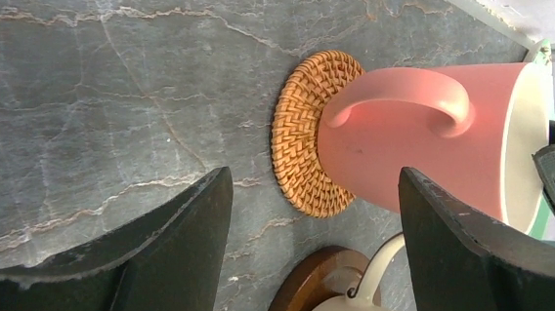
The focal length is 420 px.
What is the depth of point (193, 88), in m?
0.182
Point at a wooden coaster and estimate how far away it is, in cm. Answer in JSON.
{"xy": [329, 271], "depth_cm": 24.5}
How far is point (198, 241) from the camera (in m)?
0.105
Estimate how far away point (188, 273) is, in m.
0.097
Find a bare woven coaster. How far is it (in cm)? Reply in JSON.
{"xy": [329, 69], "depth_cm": 24.5}
